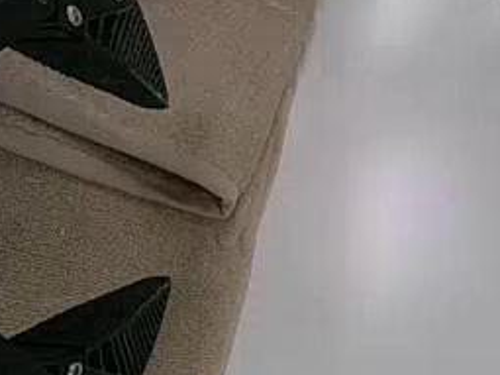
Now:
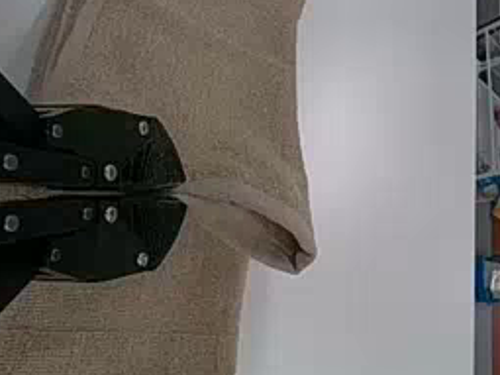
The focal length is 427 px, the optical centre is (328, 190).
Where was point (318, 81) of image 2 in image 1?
[350, 145]
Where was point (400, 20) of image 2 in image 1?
[437, 74]
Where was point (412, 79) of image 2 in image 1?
[461, 132]
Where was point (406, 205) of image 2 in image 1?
[479, 276]
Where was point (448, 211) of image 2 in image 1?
out of view
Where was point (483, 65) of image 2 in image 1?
out of view
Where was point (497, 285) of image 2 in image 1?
out of view
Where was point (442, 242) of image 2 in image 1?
out of view
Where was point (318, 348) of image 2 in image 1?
out of view
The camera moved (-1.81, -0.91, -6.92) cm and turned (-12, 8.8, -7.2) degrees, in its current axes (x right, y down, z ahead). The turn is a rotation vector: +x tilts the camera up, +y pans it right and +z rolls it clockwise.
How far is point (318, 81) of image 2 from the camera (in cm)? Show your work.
Match in image 1: (350, 145)
Lens distortion: small
Without the rotation = (350, 145) rotated by (12, -8.8, 7.2) degrees = (295, 50)
Parallax in y = 50 - 81 = -31 px
Pixels from centre = 50 - 190 = -140 px
Depth = (focal length * move down - pixels from centre * move ahead) / parallax = (427 * (-0.91) - (-140) * (-6.92)) / (-31) = (-388.57 - 968.8) / (-31) = -1357.37 / (-31) = 43.8 cm
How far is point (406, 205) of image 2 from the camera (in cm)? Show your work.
Match in image 1: (479, 276)
Lens distortion: small
Without the rotation = (479, 276) rotated by (12, -8.8, 7.2) degrees = (400, 197)
Parallax in y = 197 - 205 = -8 px, too small to triangulate
Depth ≈ 50.3 cm
